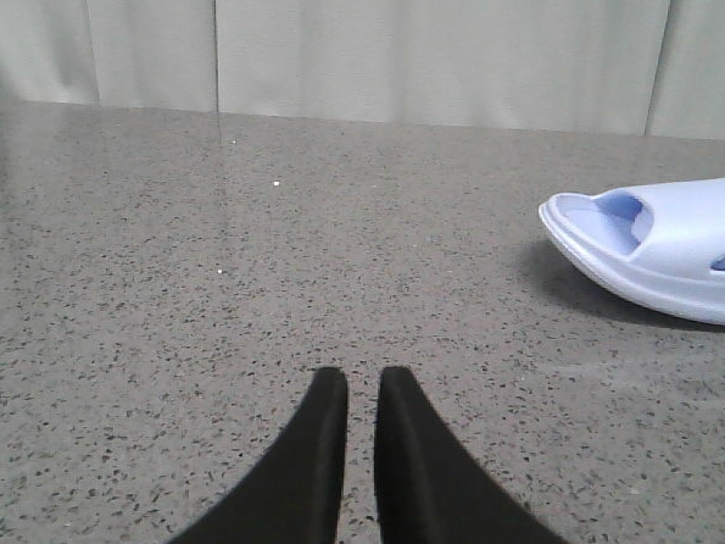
Which is farther from the spot the photo was taken from, the point at <618, 525> or the point at <447, 357>?
A. the point at <618, 525>
B. the point at <447, 357>

B.

Checking: how far is the point at <598, 242> from my camera right now?
A. 132 mm
B. 287 mm

B.

Does the camera see the point at <261, 532> from a shorter distance than the point at <651, 243>?
A. Yes
B. No

A.

How far does the point at <661, 376> lie from the point of view of this shot?
A. 490 mm
B. 141 mm
C. 76 mm
D. 263 mm

D.

Tell me how far into the scene the point at <334, 386> sits, measured from the camera.
A. 189 mm
B. 102 mm

B.

In three-dimensional space, how far apart are the point at <651, 243> and the point at <261, 532>?
A. 150 mm
B. 265 mm

B.

